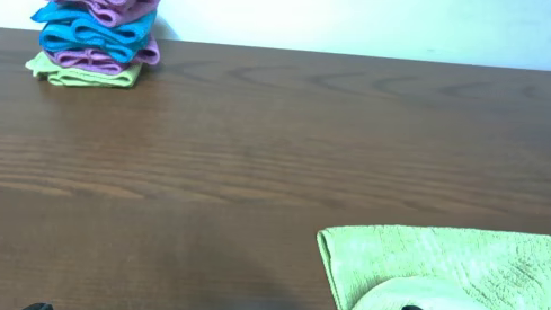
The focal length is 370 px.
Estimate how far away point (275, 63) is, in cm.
54.5
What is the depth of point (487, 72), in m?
0.59
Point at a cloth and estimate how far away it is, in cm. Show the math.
Pixel: (70, 77)
Endpoints: (25, 65), (136, 79)
Apparent size = √((136 − 25)² + (79 − 65)²) = 112 px
True size ≈ 13.8 cm
Depth = focal length × true size ÷ apparent size = 370 × 13.8 ÷ 112 = 45.6 cm
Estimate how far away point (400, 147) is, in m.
0.41
